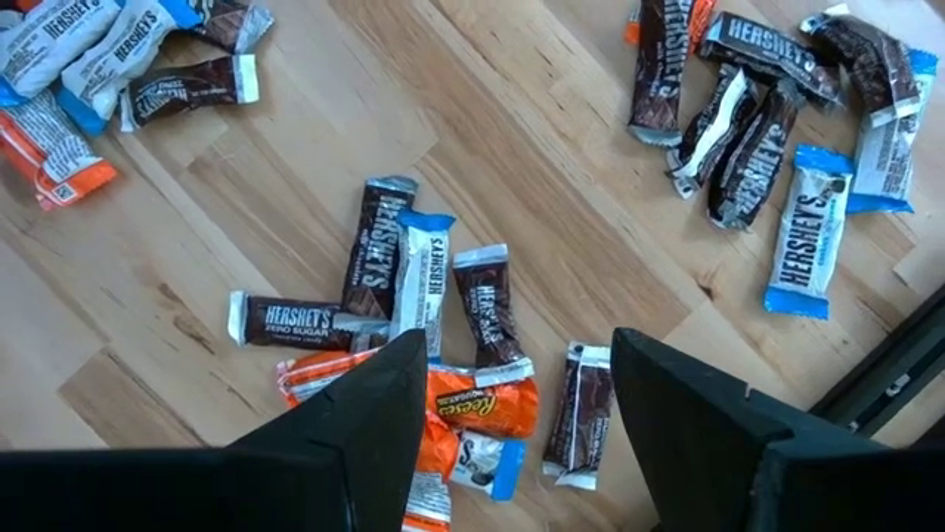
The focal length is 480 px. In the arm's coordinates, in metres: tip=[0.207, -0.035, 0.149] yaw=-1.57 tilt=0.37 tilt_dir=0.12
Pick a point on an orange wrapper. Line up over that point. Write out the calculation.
Orange wrapper: pixel (631, 30)
Going straight down, the gripper lands at: (513, 305)
Gap right in the image ≈ 0.066 m
Gap up in the image ≈ 0.157 m
Image right, in the arm's axes = (cos(yaw), sin(yaw)) = (cos(-1.57), sin(-1.57)) = (0.001, -1.000)
Image up, in the arm's axes = (-sin(yaw), cos(yaw)) = (1.000, 0.001)
Move = gap right · image right + gap up · image up = 0.066 · (0.001, -1.000) + 0.157 · (1.000, 0.001) = (0.157, -0.066) m
New position = tip + move = (0.207, -0.035) + (0.157, -0.066) = (0.364, -0.101) m
Length of the move = √(0.157² + (-0.066)²) = 0.170 m
Lined up already (within 0.02 m)? 0.170 ≥ 0.02, so no
